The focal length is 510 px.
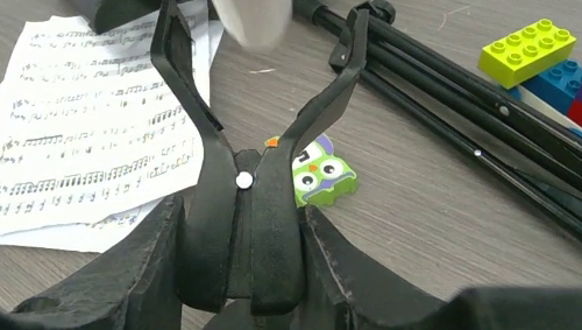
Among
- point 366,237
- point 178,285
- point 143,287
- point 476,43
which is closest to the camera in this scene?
point 143,287

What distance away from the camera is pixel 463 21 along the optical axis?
1.699 feet

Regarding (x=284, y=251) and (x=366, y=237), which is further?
(x=366, y=237)

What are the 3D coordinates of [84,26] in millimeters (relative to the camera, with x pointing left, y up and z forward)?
(231, 154, 541)

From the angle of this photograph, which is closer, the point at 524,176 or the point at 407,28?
the point at 524,176

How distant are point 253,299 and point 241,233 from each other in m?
0.015

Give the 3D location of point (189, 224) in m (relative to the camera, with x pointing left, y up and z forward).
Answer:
(0.025, -0.014, 0.119)

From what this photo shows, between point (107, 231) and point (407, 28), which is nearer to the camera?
point (107, 231)

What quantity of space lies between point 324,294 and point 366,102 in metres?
0.372

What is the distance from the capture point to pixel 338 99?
0.142 metres

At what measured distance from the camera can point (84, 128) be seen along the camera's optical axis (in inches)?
17.40

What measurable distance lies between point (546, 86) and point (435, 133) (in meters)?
0.088

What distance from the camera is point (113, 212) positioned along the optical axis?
37.7 centimetres

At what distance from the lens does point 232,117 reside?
0.447m

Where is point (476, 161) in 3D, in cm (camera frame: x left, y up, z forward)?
(-13.4, 0.3, 37.8)

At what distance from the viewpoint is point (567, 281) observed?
336 mm

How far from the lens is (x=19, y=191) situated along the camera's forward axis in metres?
0.398

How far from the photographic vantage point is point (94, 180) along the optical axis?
1.326ft

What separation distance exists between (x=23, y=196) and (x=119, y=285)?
14.42 inches

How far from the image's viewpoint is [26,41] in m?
0.523

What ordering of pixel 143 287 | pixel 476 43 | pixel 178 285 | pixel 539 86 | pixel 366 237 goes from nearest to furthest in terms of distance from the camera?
pixel 143 287 < pixel 178 285 < pixel 366 237 < pixel 539 86 < pixel 476 43

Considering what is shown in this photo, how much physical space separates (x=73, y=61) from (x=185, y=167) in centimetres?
21.8
